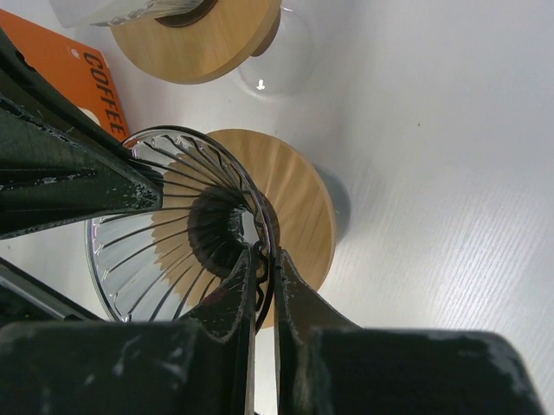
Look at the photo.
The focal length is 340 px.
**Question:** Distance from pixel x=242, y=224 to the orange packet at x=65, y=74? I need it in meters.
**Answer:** 0.261

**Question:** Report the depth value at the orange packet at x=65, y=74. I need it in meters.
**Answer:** 0.327

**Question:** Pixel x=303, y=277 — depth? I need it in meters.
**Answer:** 0.188

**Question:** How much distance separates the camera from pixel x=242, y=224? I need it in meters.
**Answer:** 0.210

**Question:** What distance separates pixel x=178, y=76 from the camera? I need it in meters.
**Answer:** 0.198

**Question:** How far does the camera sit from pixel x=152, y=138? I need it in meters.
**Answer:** 0.161

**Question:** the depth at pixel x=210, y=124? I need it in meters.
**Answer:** 0.355

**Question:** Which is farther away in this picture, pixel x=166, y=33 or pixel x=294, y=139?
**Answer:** pixel x=294, y=139

